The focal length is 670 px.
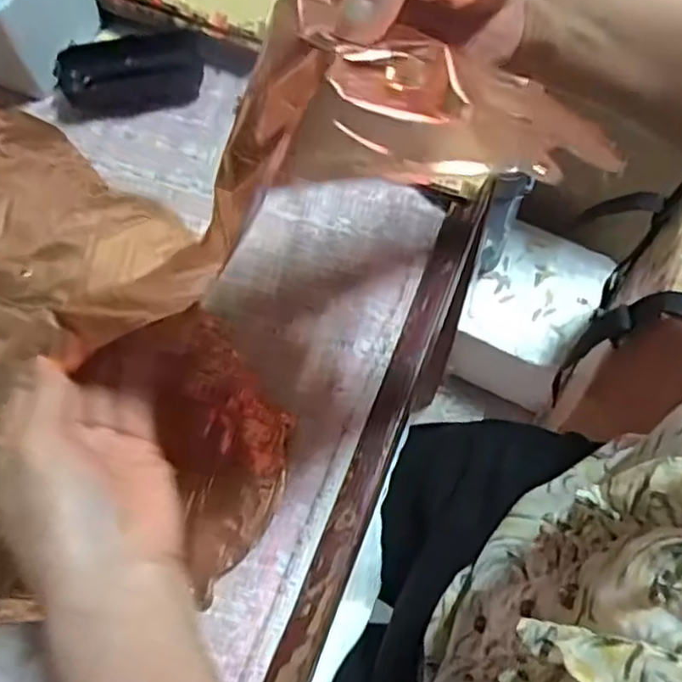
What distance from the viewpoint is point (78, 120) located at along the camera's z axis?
1.697 ft

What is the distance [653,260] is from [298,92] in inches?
22.01

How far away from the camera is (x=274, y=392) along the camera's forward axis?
0.417 meters

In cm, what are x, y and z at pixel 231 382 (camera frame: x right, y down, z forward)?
(-7.0, 2.7, 42.2)

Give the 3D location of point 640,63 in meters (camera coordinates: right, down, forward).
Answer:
(0.149, -0.138, 0.341)

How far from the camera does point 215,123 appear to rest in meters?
0.510

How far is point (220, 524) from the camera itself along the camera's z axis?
0.385 m

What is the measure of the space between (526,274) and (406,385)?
2.331 ft

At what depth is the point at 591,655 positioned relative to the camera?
220 mm

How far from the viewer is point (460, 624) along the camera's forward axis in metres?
0.446

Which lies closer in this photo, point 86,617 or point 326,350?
point 86,617

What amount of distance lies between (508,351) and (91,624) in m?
0.867

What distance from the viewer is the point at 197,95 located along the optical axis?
52.8 centimetres

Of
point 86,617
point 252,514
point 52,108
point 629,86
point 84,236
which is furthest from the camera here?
point 52,108

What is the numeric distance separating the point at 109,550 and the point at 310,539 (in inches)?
5.28

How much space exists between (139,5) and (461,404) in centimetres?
81.7

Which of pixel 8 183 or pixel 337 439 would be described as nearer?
pixel 337 439

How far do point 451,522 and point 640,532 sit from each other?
0.249 meters

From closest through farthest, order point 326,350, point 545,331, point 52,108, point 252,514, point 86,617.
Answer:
point 86,617 < point 252,514 < point 326,350 < point 52,108 < point 545,331

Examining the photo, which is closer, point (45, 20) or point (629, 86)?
point (629, 86)

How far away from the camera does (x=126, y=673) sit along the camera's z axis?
244 mm

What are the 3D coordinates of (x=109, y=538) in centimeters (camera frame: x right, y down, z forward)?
(-9.5, 8.1, 26.7)

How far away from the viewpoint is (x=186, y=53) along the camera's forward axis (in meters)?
0.530
